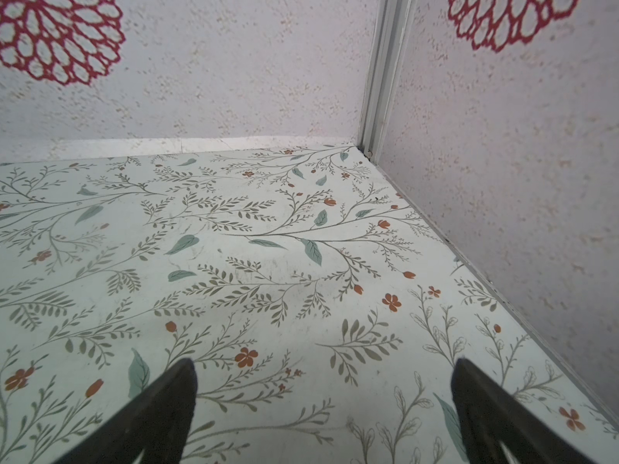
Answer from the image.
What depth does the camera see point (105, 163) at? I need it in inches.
14.7 in
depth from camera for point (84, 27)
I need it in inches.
13.4 in
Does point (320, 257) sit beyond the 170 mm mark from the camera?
yes
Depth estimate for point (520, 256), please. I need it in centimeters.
27.4 cm
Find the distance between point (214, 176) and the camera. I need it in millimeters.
368 mm
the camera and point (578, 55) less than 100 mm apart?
no
